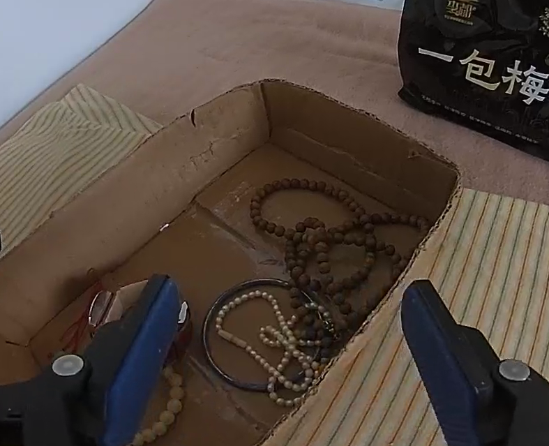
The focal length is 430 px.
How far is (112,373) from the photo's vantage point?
0.077 metres

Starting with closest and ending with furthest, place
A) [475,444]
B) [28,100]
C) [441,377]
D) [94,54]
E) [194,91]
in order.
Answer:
[475,444], [441,377], [194,91], [28,100], [94,54]

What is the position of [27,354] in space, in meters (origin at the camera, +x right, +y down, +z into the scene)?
(-0.160, 0.090, 0.238)

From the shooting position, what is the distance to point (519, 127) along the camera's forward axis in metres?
0.295

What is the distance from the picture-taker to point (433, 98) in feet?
1.103

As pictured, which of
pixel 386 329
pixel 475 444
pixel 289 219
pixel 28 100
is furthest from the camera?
pixel 28 100

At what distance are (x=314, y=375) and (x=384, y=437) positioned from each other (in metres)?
0.050

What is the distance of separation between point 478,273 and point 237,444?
171mm

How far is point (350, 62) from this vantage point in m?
0.411

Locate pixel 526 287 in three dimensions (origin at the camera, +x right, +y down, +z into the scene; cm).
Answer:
(15.4, 4.4, 23.1)

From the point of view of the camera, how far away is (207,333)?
0.799ft

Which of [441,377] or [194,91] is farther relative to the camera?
[194,91]

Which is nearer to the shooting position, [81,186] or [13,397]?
[13,397]

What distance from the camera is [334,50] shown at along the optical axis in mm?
428

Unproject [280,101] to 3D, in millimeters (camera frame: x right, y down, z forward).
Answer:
(4, -86, 299)

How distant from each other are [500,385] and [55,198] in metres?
0.344

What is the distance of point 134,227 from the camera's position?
28.0cm

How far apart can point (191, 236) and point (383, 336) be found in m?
0.141

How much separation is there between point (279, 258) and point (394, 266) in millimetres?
71

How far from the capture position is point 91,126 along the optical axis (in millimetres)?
384

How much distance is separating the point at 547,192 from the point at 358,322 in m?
0.180

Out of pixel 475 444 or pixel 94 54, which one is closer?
pixel 475 444

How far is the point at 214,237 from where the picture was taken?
28.5 cm
